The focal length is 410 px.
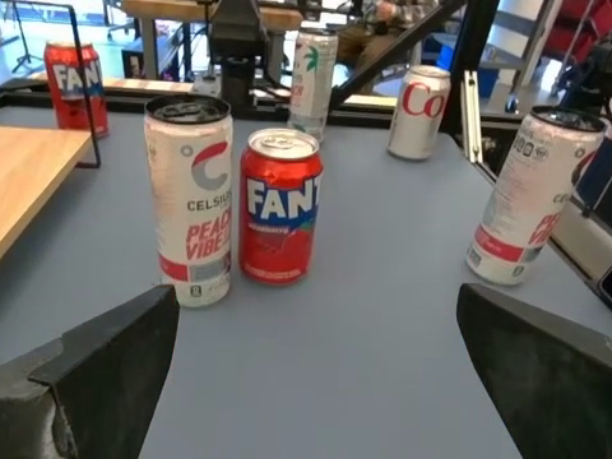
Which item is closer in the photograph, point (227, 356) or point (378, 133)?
point (227, 356)

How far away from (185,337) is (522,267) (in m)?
0.326

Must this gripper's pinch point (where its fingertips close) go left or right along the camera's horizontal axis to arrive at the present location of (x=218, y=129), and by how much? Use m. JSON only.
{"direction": "left", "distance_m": 0.061}

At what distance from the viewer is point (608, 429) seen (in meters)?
0.066

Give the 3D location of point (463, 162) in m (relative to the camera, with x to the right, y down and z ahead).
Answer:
(0.264, -0.113, 0.713)

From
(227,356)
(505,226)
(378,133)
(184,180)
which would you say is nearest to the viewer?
(184,180)

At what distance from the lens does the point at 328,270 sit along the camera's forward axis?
41.6cm

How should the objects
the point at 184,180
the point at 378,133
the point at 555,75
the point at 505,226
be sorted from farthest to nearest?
the point at 555,75 → the point at 378,133 → the point at 505,226 → the point at 184,180

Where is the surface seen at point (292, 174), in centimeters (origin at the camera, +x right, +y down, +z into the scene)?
(-1.1, -4.2, 31.6)

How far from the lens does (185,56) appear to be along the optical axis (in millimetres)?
3110

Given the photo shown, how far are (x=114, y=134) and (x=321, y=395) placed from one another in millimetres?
525

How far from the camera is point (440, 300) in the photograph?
1.319 feet

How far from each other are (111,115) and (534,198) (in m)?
0.644

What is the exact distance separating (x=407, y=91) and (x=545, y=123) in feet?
1.026

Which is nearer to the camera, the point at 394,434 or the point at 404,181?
the point at 394,434

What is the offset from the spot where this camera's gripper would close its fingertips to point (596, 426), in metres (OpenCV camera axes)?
(0.044, 0.011, -0.041)

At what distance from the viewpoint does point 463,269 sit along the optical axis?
1.473 ft

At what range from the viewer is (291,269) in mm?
372

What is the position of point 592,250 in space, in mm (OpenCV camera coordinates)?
(341, 25, 511)

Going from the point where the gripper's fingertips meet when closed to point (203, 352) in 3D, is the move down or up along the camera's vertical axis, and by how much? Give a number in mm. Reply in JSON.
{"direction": "down", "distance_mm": 74}

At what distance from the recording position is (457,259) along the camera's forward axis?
0.464 m

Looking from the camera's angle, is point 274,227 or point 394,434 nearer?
point 394,434

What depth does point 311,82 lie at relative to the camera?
2.004ft

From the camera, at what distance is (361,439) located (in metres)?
0.277

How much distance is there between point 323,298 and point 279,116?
434mm

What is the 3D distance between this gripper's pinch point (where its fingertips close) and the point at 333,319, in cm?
25.9

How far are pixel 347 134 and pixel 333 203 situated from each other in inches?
10.41
